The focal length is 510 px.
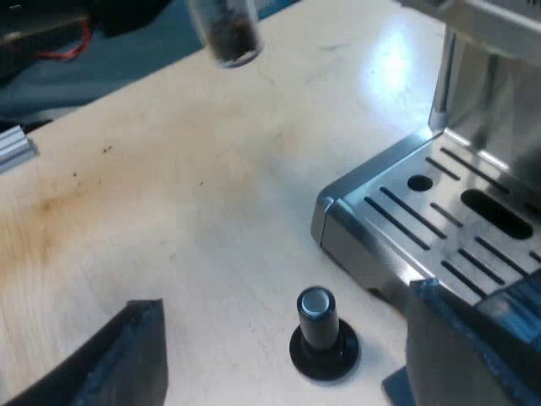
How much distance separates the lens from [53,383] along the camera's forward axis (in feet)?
0.256

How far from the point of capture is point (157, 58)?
4.216ft

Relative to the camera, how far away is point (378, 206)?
0.392 m

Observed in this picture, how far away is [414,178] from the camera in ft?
1.338

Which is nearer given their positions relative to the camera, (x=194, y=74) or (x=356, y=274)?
(x=356, y=274)

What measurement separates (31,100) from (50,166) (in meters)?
0.806

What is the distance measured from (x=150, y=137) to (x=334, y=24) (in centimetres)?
29.0

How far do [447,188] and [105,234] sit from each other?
12.38 inches

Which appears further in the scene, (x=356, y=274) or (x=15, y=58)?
(x=15, y=58)

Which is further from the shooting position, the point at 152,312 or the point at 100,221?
the point at 100,221

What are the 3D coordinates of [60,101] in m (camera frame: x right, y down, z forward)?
(-0.533, -0.271, 1.277)

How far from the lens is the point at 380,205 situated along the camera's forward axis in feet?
1.289

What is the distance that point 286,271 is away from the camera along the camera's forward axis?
17.13 inches

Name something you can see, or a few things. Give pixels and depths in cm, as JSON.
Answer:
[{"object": "black-knobbed tamper", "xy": [321, 334], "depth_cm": 34.0}, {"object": "pale wooden counter", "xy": [169, 187], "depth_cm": 52.7}]

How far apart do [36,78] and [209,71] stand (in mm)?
815

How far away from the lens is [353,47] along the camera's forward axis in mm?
643

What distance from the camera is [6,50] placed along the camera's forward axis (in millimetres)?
1217

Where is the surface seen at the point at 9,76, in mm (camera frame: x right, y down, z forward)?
(-646, -328, 1255)
